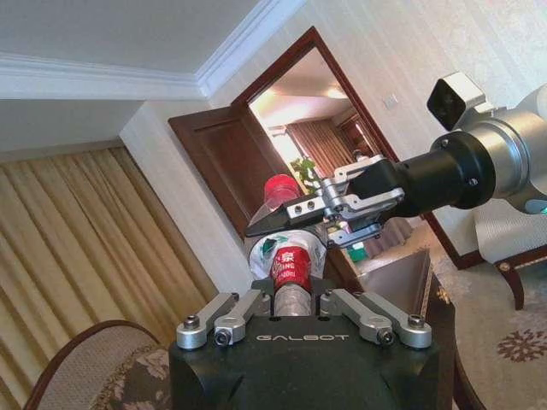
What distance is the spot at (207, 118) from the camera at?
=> roughly 253.3 cm
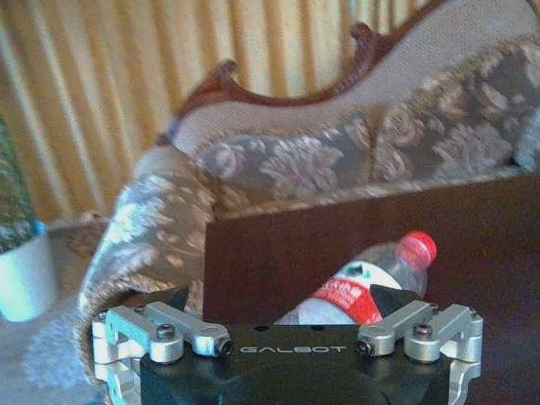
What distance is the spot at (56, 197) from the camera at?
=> roughly 218.7 cm
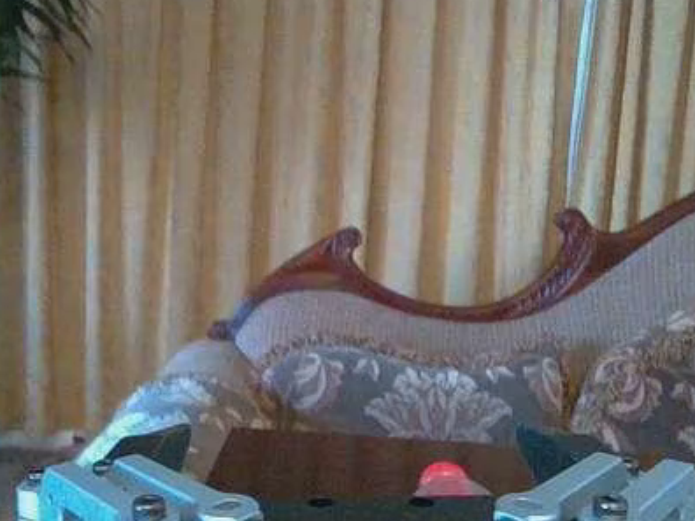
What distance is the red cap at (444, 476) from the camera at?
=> roughly 40.9 cm
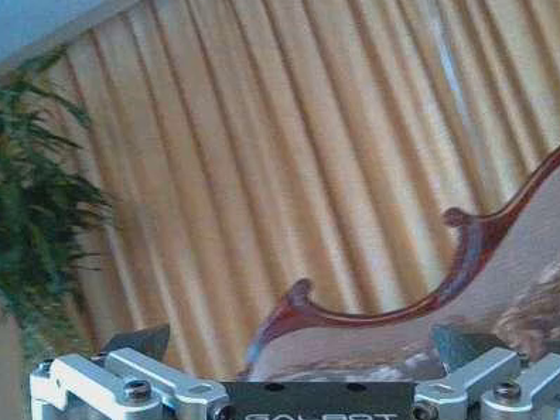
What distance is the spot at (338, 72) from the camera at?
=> roughly 236.1 cm
